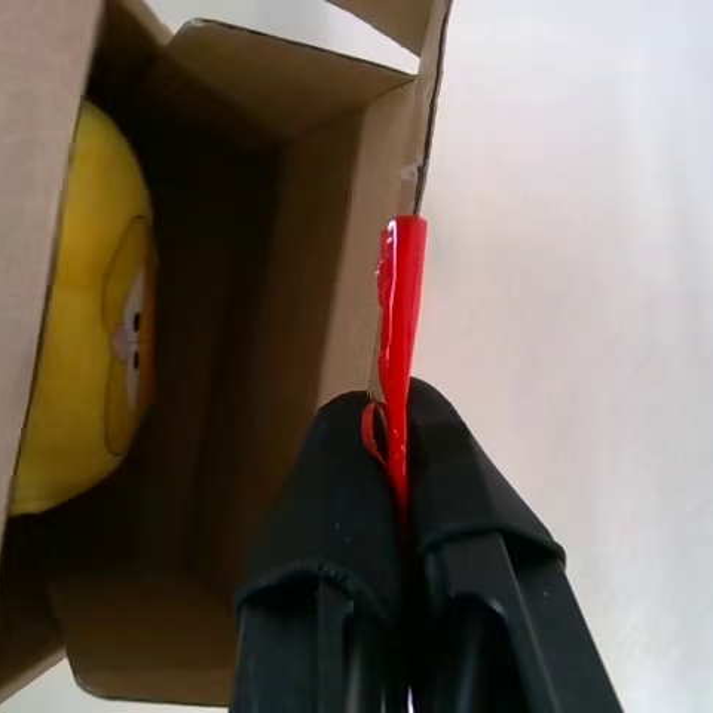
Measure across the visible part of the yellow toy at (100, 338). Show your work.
Actual size ≈ 7.2 cm
Edge pixels: (74, 495), (132, 154)
Size in pixels = √((132 - 74)² + (495 - 154)²) = 346 px
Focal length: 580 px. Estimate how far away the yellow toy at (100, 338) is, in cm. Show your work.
Distance = focal length · actual size / size in pixels = 580 · 7.2 / 346 = 12.1 cm
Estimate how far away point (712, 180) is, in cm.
19.2
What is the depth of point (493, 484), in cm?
6.5
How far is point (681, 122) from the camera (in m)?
0.20
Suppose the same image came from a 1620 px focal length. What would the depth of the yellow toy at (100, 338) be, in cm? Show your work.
Distance = focal length · actual size / size in pixels = 1620 · 7.2 / 346 = 33.7 cm
